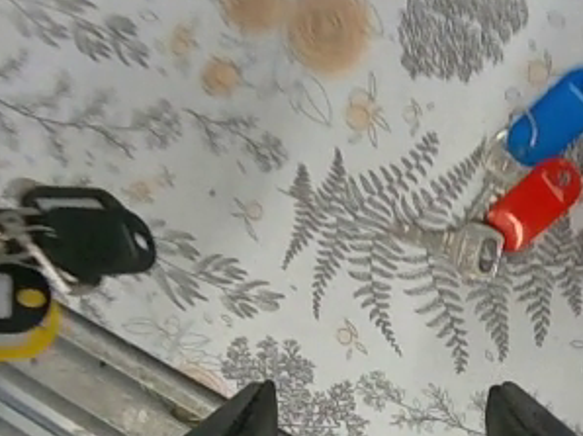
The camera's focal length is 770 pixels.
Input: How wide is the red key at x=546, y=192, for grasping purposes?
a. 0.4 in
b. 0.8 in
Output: b. 0.8 in
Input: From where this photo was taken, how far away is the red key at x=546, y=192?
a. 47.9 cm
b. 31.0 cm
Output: b. 31.0 cm
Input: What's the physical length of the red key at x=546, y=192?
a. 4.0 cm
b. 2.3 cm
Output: a. 4.0 cm
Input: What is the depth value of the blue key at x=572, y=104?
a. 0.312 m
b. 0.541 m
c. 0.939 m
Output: a. 0.312 m
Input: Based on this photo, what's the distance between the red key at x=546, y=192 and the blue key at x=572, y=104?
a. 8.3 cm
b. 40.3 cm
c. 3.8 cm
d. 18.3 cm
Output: c. 3.8 cm
